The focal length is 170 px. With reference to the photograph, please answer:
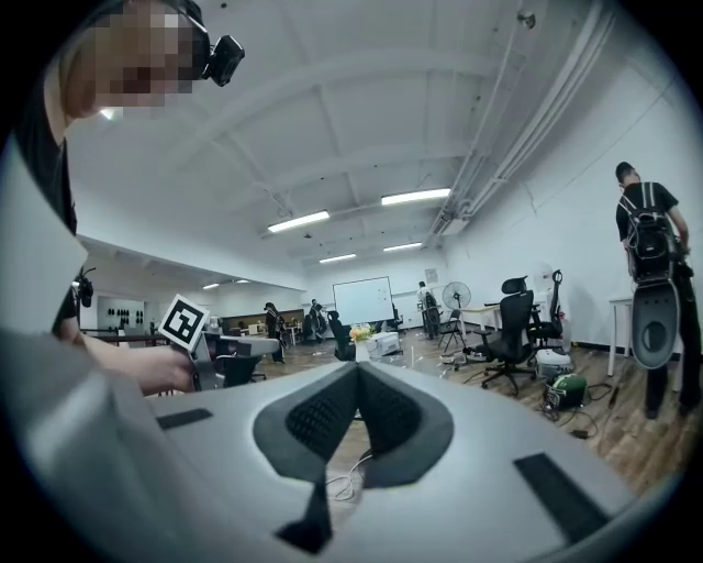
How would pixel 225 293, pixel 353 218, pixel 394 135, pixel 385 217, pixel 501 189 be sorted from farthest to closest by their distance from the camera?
1. pixel 225 293
2. pixel 385 217
3. pixel 353 218
4. pixel 501 189
5. pixel 394 135

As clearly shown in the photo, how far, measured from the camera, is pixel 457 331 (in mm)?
2955

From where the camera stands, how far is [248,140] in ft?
5.996

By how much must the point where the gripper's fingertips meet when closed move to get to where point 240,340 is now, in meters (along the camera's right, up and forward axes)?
(-0.180, -0.043, 0.115)

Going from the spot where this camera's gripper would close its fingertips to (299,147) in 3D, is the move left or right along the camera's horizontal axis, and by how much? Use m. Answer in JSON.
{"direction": "left", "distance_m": 0.958}

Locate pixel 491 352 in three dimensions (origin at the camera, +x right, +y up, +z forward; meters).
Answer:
(1.401, -0.762, 1.377)

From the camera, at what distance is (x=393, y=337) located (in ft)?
6.953

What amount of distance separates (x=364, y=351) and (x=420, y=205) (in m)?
3.859

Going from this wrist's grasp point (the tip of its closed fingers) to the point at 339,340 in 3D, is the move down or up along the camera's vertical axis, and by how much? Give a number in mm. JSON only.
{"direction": "down", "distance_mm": 936}

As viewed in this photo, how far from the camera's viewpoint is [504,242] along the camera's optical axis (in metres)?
2.709

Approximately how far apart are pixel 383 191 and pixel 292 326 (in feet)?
16.538

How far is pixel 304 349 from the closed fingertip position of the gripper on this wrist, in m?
5.690

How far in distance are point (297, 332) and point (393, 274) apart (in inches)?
160.12

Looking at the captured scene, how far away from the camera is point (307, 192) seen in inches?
126.06

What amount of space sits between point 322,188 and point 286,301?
3.720 metres

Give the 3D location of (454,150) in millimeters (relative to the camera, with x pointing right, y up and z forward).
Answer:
(1793, 2416, 2358)

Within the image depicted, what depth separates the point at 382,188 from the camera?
337.0cm

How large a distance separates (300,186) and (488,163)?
3.807 meters

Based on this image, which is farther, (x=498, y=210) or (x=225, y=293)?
(x=225, y=293)

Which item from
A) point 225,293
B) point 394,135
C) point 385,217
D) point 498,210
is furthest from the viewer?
point 225,293

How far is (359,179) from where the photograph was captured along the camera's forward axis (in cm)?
307.7

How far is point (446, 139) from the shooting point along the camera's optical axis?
216.6 centimetres

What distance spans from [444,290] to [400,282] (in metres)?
1.506

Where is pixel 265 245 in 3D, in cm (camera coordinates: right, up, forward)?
(-261.2, 96.0, 426.9)

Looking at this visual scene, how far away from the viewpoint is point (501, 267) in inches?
115.60

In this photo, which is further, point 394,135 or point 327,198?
point 327,198
